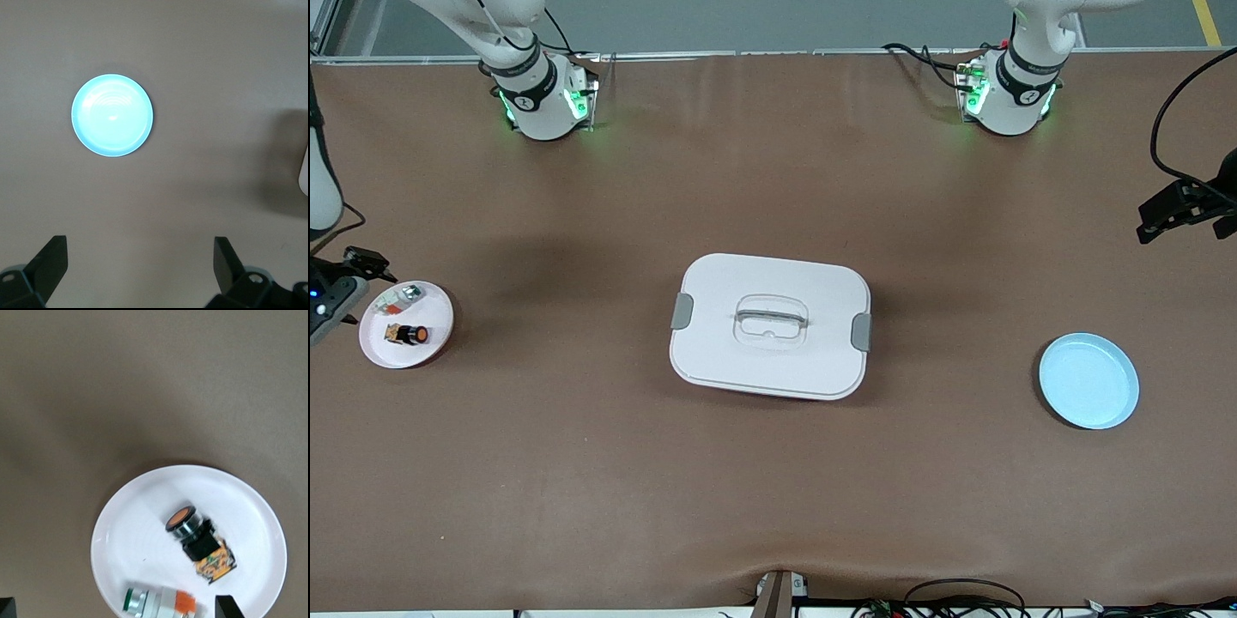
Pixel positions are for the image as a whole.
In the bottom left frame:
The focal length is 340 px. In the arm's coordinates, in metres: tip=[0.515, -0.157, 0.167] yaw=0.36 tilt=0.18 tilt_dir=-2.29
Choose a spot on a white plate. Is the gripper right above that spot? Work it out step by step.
White plate: pixel (133, 527)
Spot straight below the gripper: (151, 506)
Gap right in the picture ≈ -0.019 m
Gap up in the picture ≈ -0.022 m
Picture right, in the arm's axes = (cos(yaw), sin(yaw)) = (cos(0.36), sin(0.36)) = (0.936, 0.352)
Picture up, in the arm's axes = (-sin(yaw), cos(yaw)) = (-0.352, 0.936)
Move = gap right × picture right + gap up × picture up = -0.019 × (0.936, 0.352) + (-0.022) × (-0.352, 0.936) = (-0.010, -0.027) m
Target = tip + move = (0.515, -0.157) + (-0.010, -0.027) = (0.505, -0.184) m
Distance to move = √((-0.010)² + (-0.027)²) = 0.029 m
Lined up (within 0.02 m)? 0.029 ≥ 0.02, so no
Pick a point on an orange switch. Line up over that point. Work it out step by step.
Orange switch: pixel (197, 536)
Spot straight below the gripper: (151, 506)
Gap right in the picture ≈ 0.044 m
Gap up in the picture ≈ -0.020 m
Picture right, in the arm's axes = (cos(yaw), sin(yaw)) = (cos(0.36), sin(0.36)) = (0.936, 0.352)
Picture up, in the arm's axes = (-sin(yaw), cos(yaw)) = (-0.352, 0.936)
Move = gap right × picture right + gap up × picture up = 0.044 × (0.936, 0.352) + (-0.020) × (-0.352, 0.936) = (0.048, -0.003) m
Target = tip + move = (0.515, -0.157) + (0.048, -0.003) = (0.563, -0.160) m
Distance to move = √(0.048² + (-0.003)²) = 0.048 m
Already lined up (within 0.02 m)? 0.048 ≥ 0.02, so no
